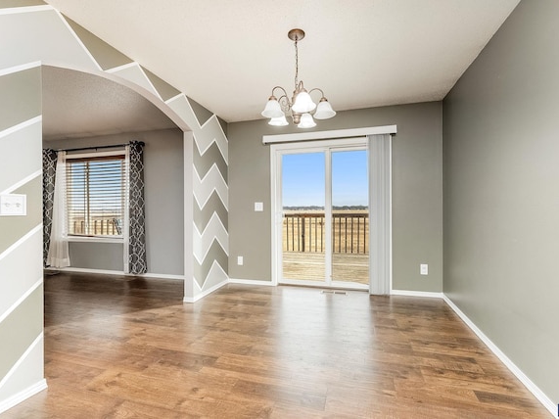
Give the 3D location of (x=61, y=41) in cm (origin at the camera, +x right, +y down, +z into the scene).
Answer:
(-143, -110, 187)

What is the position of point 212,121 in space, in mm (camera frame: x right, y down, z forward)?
(-897, -1190, 3802)

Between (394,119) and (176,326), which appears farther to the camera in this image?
(394,119)

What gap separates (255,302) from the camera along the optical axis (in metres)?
3.25

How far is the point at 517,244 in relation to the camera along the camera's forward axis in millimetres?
1745

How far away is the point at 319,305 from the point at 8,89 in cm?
303

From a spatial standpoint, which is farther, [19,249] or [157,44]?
[157,44]

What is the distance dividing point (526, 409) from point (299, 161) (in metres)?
3.27

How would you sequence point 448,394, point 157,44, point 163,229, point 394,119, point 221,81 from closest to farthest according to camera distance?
point 448,394
point 157,44
point 221,81
point 394,119
point 163,229

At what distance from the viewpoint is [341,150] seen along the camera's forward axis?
379 cm

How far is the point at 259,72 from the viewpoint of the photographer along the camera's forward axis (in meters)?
2.69

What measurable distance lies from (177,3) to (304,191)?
2643 millimetres

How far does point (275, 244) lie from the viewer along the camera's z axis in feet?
13.1

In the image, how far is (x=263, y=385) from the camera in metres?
1.72

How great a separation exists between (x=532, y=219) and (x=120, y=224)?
210 inches

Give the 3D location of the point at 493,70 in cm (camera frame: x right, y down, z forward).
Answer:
(161, -104, 203)

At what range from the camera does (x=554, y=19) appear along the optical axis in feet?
4.57

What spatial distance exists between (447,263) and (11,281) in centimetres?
375

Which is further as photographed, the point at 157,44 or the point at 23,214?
the point at 157,44

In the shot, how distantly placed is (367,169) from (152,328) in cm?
300

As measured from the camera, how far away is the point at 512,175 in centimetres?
179

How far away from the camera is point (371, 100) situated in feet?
10.9

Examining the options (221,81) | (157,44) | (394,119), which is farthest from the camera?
(394,119)
